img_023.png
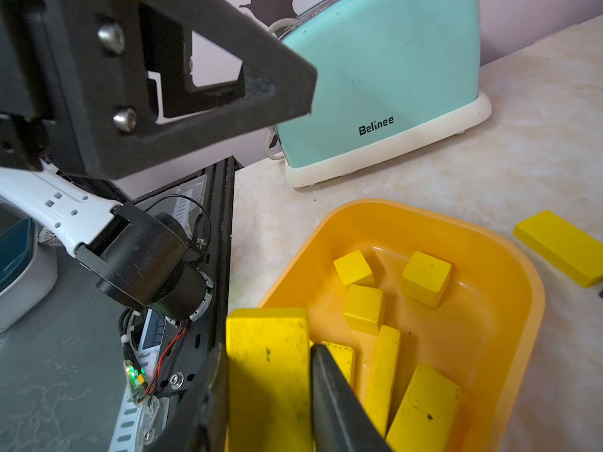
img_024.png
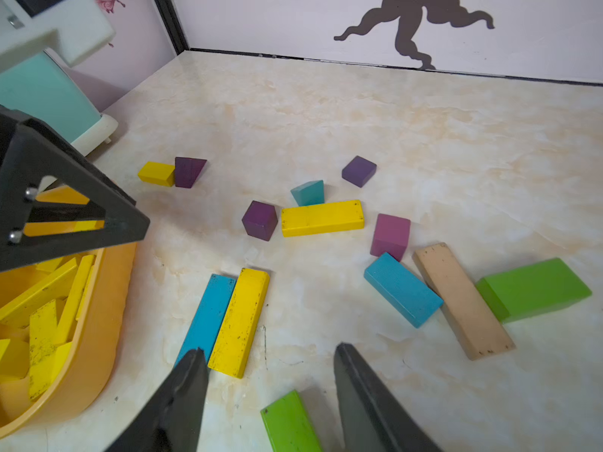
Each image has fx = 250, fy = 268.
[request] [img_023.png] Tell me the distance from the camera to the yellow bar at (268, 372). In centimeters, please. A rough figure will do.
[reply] ~8 centimeters
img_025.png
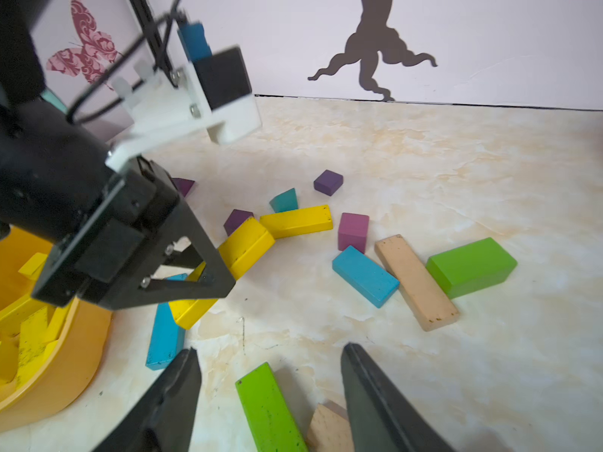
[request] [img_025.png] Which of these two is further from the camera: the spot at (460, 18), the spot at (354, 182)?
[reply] The spot at (460, 18)
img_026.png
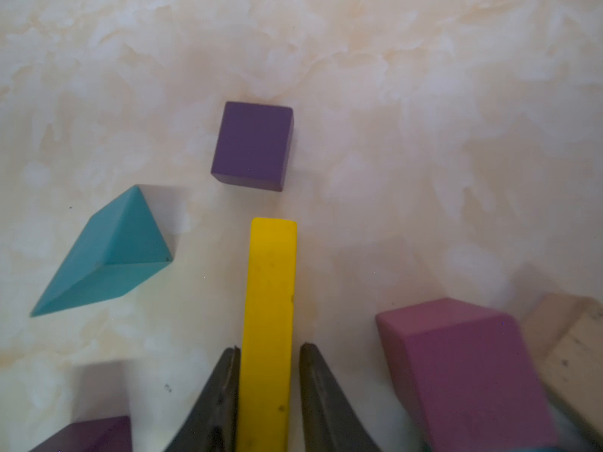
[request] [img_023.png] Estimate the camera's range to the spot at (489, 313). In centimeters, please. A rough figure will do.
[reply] ~23 centimeters
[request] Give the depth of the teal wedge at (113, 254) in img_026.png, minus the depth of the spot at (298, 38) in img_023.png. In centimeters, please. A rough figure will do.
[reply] -20 centimeters
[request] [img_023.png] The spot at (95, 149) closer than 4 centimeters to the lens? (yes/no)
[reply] No
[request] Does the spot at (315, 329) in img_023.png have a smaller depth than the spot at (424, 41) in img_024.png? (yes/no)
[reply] Yes
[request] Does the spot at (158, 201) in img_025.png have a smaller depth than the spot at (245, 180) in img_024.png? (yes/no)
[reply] Yes
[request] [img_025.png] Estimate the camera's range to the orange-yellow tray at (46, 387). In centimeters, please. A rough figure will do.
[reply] ~18 centimeters
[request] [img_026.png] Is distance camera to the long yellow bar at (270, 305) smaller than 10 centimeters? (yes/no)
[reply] Yes
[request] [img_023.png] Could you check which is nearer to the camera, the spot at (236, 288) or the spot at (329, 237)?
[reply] The spot at (329, 237)
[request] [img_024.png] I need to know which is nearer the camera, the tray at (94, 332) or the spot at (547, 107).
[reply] The tray at (94, 332)
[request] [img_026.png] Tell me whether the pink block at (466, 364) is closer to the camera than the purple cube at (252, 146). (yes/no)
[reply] Yes
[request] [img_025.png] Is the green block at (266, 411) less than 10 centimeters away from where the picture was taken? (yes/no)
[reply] No
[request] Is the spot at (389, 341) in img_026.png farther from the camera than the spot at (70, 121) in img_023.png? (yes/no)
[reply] Yes
